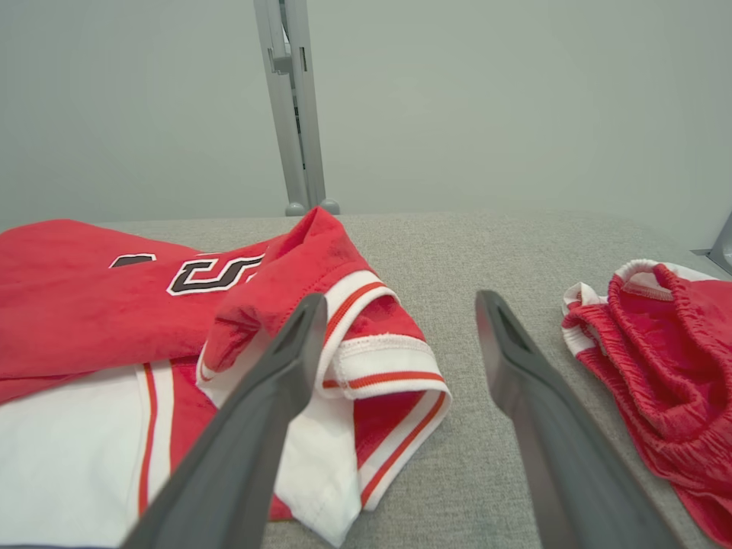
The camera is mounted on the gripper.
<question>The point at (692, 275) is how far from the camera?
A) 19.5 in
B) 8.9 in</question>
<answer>B) 8.9 in</answer>
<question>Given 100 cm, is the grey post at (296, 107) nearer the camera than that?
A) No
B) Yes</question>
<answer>B) Yes</answer>
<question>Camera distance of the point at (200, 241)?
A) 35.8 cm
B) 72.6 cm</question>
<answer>A) 35.8 cm</answer>
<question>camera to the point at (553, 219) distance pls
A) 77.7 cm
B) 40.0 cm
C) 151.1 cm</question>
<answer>B) 40.0 cm</answer>
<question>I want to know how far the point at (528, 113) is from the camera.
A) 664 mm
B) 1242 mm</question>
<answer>A) 664 mm</answer>
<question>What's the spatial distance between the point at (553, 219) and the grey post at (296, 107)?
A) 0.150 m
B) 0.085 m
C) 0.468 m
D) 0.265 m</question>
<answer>C) 0.468 m</answer>
